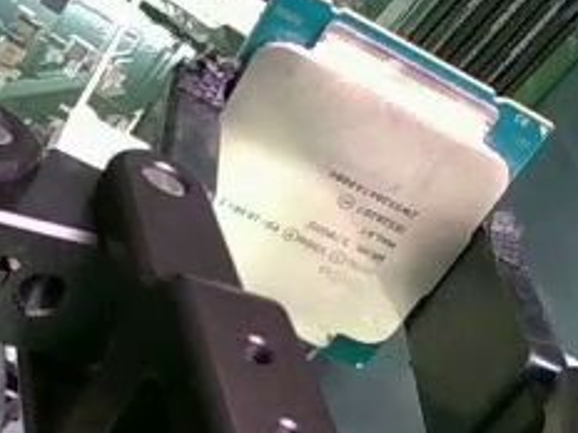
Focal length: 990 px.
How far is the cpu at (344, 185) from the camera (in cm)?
15.3
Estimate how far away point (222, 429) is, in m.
0.076
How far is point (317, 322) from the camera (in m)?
0.158
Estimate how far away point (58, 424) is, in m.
0.106
